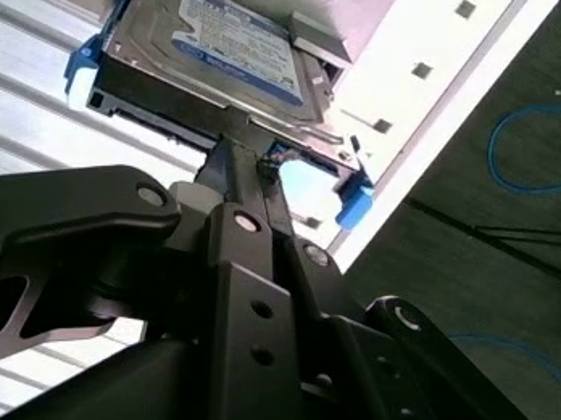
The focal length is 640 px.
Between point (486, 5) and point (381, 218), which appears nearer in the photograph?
point (486, 5)

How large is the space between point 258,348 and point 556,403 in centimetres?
187.7

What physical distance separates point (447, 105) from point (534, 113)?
1.028m

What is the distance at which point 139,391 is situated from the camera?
7.7 centimetres

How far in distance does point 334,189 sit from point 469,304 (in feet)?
4.643

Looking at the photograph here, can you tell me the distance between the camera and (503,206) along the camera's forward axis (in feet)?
4.757

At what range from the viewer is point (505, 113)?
1.333 meters

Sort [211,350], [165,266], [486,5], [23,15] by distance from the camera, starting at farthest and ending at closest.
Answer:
[486,5] > [23,15] > [165,266] > [211,350]

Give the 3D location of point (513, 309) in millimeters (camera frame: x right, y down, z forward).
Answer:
(543, 237, 1588)

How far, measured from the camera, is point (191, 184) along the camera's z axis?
13.5cm

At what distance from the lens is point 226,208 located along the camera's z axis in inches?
4.73

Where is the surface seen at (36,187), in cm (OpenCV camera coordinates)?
(-3.8, -0.4, 9.6)

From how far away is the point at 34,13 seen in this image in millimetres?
348

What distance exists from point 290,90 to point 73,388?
20.9cm

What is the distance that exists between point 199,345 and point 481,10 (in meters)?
0.333

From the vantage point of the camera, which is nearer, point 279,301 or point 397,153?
point 279,301

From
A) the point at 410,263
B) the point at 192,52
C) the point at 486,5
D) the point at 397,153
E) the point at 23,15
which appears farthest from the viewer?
the point at 410,263

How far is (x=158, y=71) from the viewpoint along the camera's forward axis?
0.217 metres

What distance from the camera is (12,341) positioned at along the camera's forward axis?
0.095m

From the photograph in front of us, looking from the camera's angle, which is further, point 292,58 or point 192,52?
point 292,58

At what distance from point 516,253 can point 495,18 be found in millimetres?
966

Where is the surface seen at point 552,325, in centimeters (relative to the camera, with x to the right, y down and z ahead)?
(64.2, 27.9, 161.8)

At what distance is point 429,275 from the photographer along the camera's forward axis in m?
1.525
